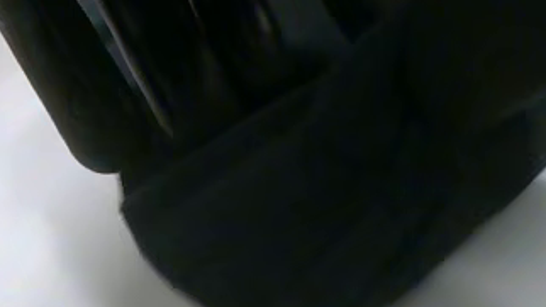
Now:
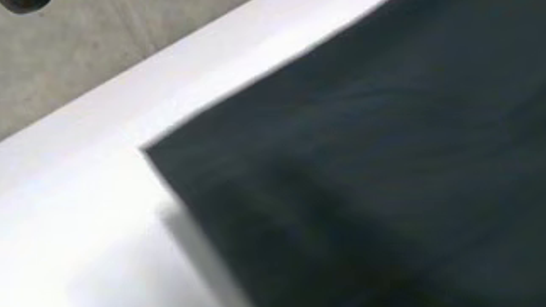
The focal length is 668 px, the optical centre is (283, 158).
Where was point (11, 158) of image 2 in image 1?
out of view
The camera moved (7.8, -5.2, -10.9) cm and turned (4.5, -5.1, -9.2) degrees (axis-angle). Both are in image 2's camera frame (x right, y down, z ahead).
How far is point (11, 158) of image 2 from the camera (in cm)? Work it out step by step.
Same point in image 1: out of view, so can't triangulate
Depth ≈ 57.8 cm
